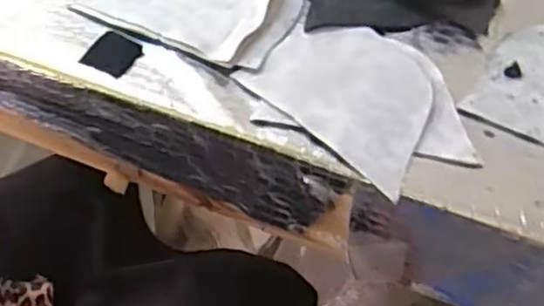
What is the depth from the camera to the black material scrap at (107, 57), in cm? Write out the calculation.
Edges: (78, 61), (142, 46)
Real span across the view ≈ 4.0 cm
Span in the image = √((142 - 78)² + (61 - 46)²) = 66 px
Focal length ≈ 680 px
Distance = focal length × real span / span in the image = 680 × 4.0 / 66 = 41.2 cm
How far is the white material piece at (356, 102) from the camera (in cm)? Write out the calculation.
Edges: (297, 24), (478, 165)
Real span across the view ≈ 13.0 cm
Span in the image = √((478 - 297)² + (165 - 24)²) = 229 px
Distance = focal length × real span / span in the image = 680 × 13.0 / 229 = 38.6 cm
